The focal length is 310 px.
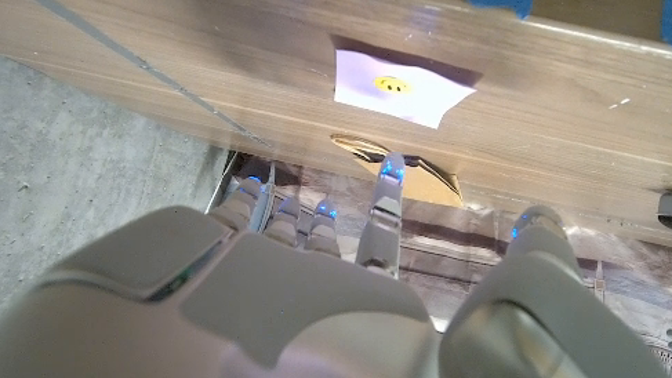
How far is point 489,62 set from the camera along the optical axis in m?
0.134

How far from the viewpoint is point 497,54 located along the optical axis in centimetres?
12.6

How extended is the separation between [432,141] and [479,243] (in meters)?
0.594

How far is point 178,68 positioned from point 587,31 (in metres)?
0.267

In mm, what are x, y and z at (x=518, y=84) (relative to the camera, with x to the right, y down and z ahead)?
(90, -48, 146)

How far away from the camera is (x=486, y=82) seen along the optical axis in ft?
0.495

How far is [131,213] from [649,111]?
2.450ft

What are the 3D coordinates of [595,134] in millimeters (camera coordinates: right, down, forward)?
(162, -32, 181)

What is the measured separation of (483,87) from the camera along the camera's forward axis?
6.20 inches

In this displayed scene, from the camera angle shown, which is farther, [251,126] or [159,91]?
[251,126]

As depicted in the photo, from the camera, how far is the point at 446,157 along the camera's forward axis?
343 millimetres

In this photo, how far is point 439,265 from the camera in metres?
0.763

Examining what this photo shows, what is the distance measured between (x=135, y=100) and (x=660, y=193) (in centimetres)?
63.1

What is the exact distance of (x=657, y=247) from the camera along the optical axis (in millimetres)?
783

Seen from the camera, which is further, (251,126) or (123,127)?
(123,127)

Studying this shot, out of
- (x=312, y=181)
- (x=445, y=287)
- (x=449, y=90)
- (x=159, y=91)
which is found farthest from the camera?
(x=312, y=181)

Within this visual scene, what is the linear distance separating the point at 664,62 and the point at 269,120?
32.9 centimetres

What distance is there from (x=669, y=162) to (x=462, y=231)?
0.614 metres

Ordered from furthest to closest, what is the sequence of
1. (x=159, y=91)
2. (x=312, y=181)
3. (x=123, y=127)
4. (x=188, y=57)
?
(x=312, y=181) > (x=123, y=127) > (x=159, y=91) > (x=188, y=57)

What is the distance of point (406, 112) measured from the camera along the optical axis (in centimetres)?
21.1

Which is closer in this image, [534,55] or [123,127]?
[534,55]

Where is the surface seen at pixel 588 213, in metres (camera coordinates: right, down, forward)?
(0.434, 0.038, 0.503)

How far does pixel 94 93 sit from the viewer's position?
1.540 ft
